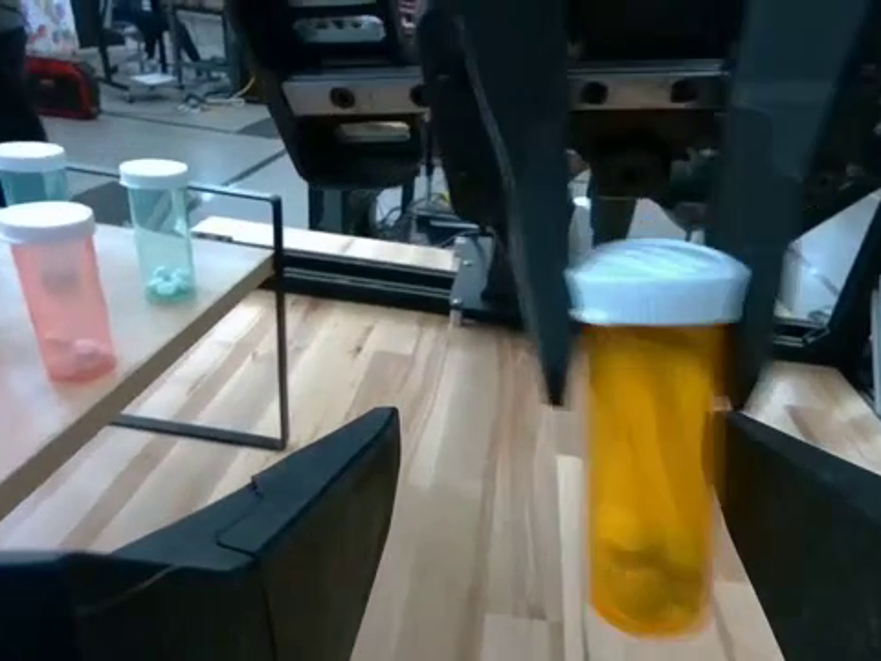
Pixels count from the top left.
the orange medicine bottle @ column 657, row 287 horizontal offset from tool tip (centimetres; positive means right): 1.2
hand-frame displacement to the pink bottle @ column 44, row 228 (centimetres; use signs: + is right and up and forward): (-16.3, 2.2, 9.5)
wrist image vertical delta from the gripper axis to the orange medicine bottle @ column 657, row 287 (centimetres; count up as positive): 3.2
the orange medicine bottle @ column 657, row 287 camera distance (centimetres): 8.9
